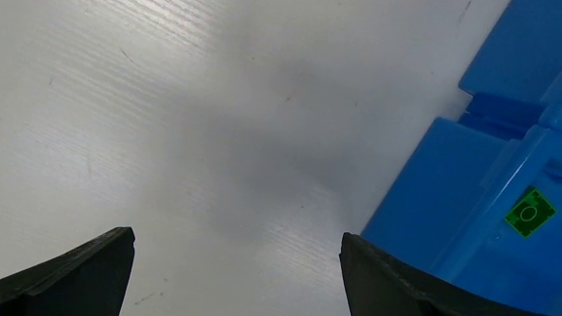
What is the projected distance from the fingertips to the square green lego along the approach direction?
10.0 centimetres.
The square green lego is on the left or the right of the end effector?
Right.
